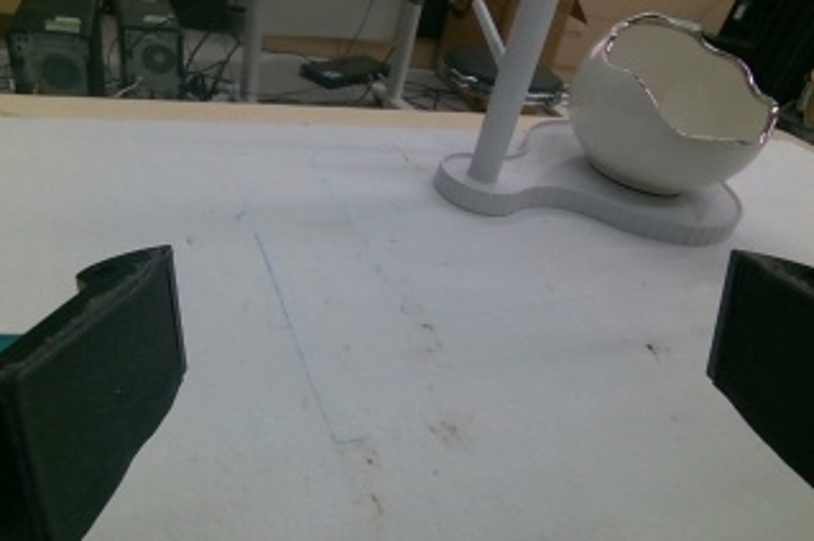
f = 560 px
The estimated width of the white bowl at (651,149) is 12.1 centimetres.
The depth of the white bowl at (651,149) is 35.8 centimetres.
